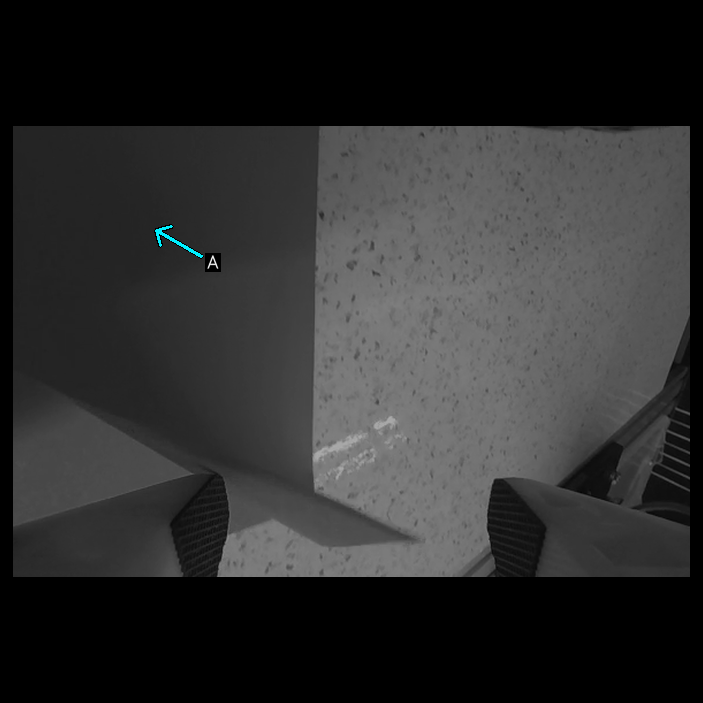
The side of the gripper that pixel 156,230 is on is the left.
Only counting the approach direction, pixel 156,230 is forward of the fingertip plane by 0.036 metres.
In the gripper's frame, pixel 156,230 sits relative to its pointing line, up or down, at 0.047 metres up.
